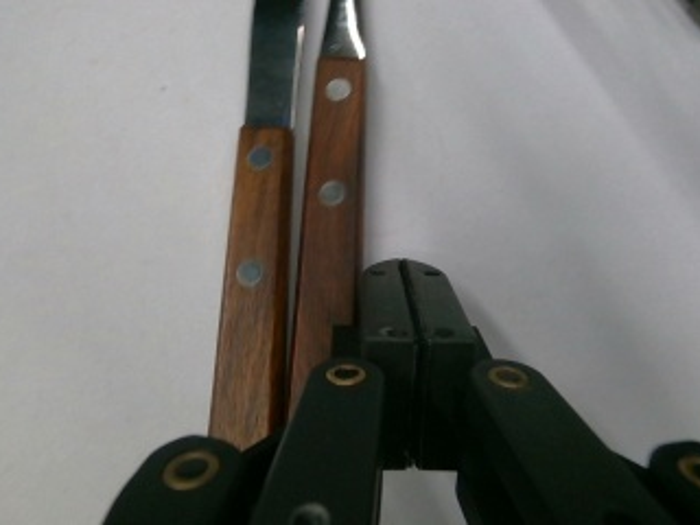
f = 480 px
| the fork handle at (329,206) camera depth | 10.8cm |
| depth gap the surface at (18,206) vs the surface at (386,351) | 5.1cm |
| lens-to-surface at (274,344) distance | 9.7cm |
